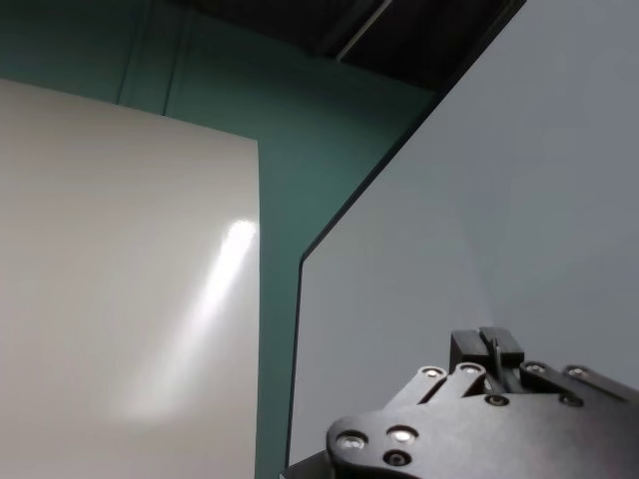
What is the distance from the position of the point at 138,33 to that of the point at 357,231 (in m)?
1.414

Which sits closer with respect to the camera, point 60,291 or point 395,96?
point 60,291

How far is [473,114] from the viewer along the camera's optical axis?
54.9cm

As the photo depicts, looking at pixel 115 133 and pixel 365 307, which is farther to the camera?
pixel 115 133

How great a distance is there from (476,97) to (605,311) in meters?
0.267

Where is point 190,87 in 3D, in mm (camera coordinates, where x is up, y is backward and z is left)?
(491, -1855, 423)

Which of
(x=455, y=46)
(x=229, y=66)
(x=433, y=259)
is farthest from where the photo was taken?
(x=455, y=46)

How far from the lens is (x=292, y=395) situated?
2.856 ft

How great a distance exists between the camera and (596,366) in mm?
349

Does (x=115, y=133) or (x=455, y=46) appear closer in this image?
(x=115, y=133)

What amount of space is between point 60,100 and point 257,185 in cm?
54.8

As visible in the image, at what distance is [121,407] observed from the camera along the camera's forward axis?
1165 millimetres

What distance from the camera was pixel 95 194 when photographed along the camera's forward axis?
57.20 inches

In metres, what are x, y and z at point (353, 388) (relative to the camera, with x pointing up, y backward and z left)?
(-0.153, -0.658, -0.027)

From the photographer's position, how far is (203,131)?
1.742 metres

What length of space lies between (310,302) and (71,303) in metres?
0.629

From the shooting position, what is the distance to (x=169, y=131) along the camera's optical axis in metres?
1.688

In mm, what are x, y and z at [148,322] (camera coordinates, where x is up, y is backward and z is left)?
(-160, -1294, 385)

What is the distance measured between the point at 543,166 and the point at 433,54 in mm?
1848

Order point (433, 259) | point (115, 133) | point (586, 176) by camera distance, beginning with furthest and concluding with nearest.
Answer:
point (115, 133) > point (433, 259) > point (586, 176)

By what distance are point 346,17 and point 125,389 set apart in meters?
1.362

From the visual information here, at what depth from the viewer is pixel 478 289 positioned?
18.78 inches

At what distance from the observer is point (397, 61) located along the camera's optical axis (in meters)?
2.185
